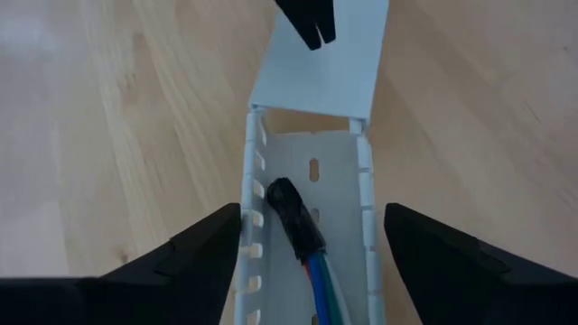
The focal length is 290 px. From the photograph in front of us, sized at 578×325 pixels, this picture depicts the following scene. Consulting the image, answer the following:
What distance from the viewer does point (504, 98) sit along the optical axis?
0.152 m

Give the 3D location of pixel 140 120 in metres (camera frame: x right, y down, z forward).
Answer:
(-0.097, -0.029, 0.188)

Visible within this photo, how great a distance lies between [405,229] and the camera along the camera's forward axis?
9.2 cm

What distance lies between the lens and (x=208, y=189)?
0.165 m

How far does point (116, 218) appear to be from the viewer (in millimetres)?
169

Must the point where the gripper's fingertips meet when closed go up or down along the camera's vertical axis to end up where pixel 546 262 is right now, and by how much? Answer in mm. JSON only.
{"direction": "down", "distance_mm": 23}

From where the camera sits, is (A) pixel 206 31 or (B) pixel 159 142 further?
(A) pixel 206 31

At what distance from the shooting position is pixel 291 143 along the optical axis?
0.145m

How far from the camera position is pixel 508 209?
0.134 metres

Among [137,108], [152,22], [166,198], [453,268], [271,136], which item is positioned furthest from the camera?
[152,22]

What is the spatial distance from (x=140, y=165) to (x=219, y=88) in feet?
0.222

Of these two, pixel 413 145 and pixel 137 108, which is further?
pixel 137 108

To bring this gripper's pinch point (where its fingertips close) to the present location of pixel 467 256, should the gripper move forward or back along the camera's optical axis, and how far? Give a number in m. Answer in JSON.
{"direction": "back", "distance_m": 0.043}

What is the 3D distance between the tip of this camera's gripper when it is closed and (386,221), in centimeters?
2.5

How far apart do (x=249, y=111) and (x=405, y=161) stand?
0.274 ft

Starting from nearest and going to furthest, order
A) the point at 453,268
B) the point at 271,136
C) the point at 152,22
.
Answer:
the point at 453,268 → the point at 271,136 → the point at 152,22

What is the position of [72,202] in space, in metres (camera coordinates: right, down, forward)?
(-0.134, 0.023, 0.177)

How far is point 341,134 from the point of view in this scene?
0.469 feet

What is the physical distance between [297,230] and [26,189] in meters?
0.184

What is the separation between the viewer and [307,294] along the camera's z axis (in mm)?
126

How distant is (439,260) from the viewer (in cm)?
7.6

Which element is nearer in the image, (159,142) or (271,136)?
(271,136)

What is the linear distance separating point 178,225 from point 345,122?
10.9 cm

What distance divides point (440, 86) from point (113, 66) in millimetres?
216

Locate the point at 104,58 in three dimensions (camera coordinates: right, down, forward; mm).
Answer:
(-136, -78, 211)

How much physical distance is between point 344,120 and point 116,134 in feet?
0.474

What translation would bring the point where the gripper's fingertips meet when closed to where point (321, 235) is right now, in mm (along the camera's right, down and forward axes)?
(3, 11, 18)
